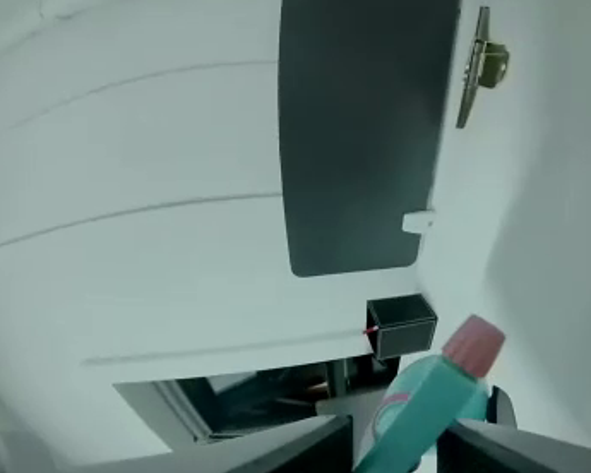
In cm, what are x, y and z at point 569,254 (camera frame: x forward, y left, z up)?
(14.4, -23.7, -0.6)

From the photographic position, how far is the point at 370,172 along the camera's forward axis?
0.38 metres

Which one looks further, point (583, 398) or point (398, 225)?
point (398, 225)

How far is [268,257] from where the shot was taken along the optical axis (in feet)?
2.26

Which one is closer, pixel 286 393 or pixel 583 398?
pixel 583 398

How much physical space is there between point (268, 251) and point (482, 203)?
51.8 centimetres

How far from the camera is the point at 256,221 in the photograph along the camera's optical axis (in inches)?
25.96

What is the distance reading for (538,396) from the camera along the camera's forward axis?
0.16 meters

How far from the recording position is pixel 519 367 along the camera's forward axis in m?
0.19

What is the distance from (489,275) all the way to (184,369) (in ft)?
2.95

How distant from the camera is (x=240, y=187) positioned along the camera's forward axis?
632 millimetres

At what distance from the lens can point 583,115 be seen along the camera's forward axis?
0.12m

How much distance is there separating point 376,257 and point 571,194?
318mm

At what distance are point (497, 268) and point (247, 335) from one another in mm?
705

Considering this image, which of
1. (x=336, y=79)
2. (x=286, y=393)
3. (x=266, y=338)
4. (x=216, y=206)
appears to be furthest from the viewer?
(x=286, y=393)

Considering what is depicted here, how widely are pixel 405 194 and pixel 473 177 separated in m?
0.12

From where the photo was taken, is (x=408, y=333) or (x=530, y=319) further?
(x=408, y=333)

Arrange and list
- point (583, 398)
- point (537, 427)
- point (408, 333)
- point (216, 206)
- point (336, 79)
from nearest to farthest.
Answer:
point (583, 398)
point (537, 427)
point (336, 79)
point (408, 333)
point (216, 206)

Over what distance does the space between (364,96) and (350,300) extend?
565 millimetres

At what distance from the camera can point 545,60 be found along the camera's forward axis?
157mm

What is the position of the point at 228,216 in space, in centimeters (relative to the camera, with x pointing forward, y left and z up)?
(65.5, 15.9, 4.7)

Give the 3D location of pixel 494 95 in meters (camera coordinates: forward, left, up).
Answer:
(0.238, -0.219, 0.187)

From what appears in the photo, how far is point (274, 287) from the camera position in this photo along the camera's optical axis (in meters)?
0.72
